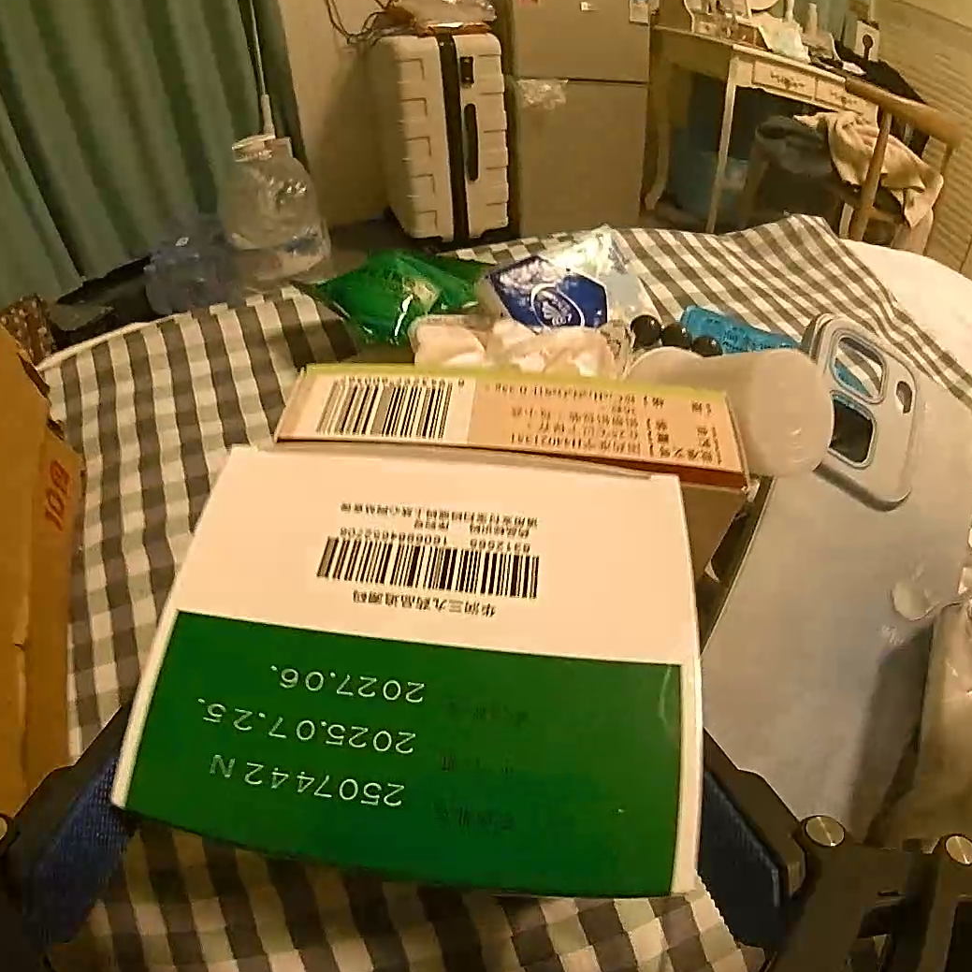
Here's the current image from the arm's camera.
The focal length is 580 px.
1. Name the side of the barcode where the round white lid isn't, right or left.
Left.
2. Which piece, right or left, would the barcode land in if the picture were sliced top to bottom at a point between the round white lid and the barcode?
Left.
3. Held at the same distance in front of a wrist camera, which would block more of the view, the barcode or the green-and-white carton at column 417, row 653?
The green-and-white carton.
